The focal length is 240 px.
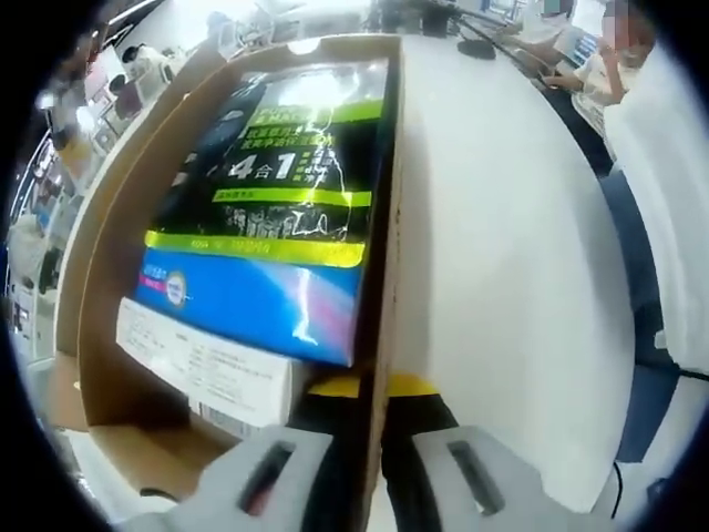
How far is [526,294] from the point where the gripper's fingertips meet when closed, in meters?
0.116

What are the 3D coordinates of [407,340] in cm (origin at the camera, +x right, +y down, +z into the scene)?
(2.3, 4.0, 12.6)

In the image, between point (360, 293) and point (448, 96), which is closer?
point (360, 293)

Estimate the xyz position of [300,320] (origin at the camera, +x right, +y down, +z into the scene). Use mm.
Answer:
(-22, 18, 76)

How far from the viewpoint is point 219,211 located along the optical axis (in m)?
0.089

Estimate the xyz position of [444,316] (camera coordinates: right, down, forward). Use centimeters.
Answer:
(4.6, 2.8, 13.0)

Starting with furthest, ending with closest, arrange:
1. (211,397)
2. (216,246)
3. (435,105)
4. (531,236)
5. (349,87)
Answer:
(435,105) → (531,236) → (349,87) → (216,246) → (211,397)

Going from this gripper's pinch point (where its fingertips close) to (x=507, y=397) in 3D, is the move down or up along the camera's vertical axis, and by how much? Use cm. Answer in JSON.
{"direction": "down", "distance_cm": 2.9}

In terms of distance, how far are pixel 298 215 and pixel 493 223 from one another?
0.438ft

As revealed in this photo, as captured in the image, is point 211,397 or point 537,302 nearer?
point 211,397

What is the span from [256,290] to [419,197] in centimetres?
12.4

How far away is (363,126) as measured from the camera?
0.101 meters

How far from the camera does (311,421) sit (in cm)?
6.1

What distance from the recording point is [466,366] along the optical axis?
0.119 metres

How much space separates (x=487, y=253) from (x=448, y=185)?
0.191 ft

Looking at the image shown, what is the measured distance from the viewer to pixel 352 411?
6.8 centimetres

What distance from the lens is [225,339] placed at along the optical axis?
0.232 feet

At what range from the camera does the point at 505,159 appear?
170mm

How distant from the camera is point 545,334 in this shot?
0.120 meters

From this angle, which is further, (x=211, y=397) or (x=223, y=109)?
(x=223, y=109)

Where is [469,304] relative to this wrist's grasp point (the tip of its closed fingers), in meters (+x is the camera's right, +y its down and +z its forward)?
(0.065, -0.029, 0.007)

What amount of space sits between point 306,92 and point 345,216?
10.4cm

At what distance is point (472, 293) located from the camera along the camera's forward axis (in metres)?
0.133

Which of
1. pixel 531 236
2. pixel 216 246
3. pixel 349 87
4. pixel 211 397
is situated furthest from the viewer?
pixel 531 236

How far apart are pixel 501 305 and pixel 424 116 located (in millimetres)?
184

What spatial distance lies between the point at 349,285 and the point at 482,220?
0.393 feet

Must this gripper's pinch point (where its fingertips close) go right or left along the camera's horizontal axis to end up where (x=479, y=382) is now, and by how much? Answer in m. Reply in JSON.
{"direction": "right", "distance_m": 0.070}
